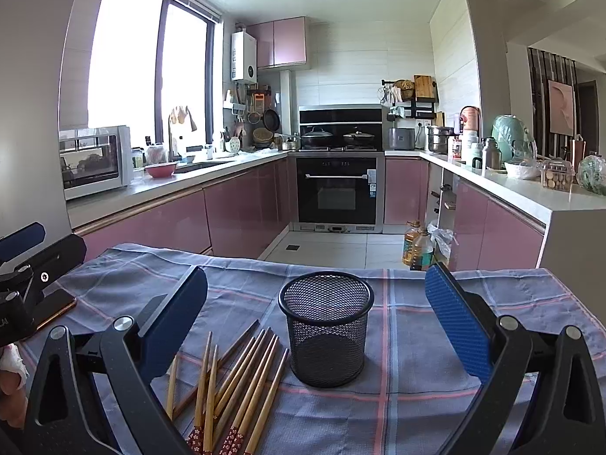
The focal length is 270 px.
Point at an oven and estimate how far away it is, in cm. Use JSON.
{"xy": [338, 185], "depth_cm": 250.2}
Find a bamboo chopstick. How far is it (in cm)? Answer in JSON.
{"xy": [182, 404], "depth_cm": 17.9}
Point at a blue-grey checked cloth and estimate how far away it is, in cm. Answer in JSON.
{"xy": [411, 395], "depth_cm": 19.4}
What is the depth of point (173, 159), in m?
1.60
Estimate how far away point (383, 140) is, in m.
2.69
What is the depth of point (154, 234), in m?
0.88
